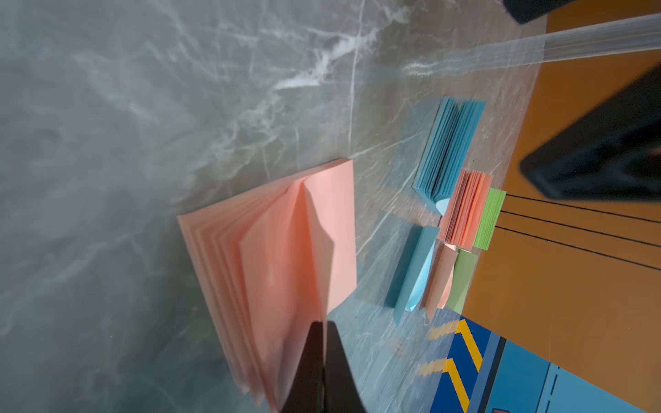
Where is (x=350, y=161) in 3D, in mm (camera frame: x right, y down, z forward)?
(14, -19, 119)

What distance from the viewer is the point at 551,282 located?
1.466 ft

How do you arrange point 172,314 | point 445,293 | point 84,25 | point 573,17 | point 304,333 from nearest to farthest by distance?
point 84,25 → point 172,314 → point 304,333 → point 445,293 → point 573,17

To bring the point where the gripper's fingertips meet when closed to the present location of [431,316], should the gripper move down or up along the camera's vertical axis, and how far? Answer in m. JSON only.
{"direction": "down", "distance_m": 0.080}

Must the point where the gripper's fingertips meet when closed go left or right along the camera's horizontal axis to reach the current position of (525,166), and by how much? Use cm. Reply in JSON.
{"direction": "right", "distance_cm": 4.8}

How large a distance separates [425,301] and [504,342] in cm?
34.2

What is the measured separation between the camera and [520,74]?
1.267ft

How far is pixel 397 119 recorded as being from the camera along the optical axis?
150 millimetres

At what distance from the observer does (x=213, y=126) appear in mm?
75

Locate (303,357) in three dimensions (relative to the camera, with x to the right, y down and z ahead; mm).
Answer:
(-6, 46, 74)

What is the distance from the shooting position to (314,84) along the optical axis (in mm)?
99

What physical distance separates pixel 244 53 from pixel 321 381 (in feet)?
0.320

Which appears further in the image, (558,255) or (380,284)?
(558,255)

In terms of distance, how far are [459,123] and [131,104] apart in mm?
199

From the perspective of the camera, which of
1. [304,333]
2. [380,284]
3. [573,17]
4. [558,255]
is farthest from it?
[573,17]

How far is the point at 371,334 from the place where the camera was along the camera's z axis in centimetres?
19.2

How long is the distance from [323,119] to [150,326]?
3.82 inches

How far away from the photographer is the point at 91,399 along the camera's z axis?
6.8 centimetres

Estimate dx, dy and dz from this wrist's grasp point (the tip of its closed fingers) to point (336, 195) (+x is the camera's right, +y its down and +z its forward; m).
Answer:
(0.006, -0.053, 0.020)

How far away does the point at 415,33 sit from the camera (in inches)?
5.66

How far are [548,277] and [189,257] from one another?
624 millimetres

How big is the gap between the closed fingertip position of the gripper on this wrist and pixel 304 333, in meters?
0.010

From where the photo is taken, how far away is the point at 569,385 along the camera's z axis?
40.0 centimetres

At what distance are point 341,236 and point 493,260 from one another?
21.54 inches

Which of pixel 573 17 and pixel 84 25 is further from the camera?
pixel 573 17

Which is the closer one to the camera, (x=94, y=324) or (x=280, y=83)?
(x=94, y=324)

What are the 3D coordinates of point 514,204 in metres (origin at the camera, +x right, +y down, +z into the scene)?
(0.426, 0.007, 0.517)
